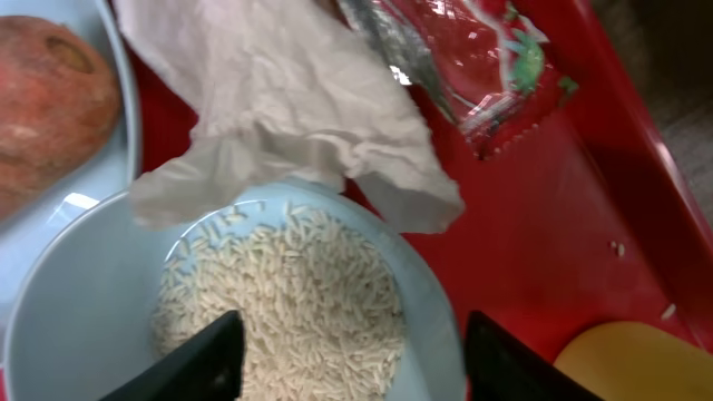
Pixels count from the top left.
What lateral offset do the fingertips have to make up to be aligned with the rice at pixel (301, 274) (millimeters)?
18mm left to line up with the rice at pixel (301, 274).

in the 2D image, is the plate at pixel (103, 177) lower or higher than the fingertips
The plate at pixel (103, 177) is higher in the 2D image.

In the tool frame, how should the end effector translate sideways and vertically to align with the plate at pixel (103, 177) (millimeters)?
Aligning the claw with the plate at pixel (103, 177) in the tool frame takes 86mm left and 26mm up.

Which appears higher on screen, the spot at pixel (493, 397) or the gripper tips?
In the image, the gripper tips appear higher than the spot at pixel (493, 397).

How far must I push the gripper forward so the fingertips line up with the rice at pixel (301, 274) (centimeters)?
2.6cm ahead.

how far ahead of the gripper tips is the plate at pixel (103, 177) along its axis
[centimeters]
About 4.2cm along the axis.

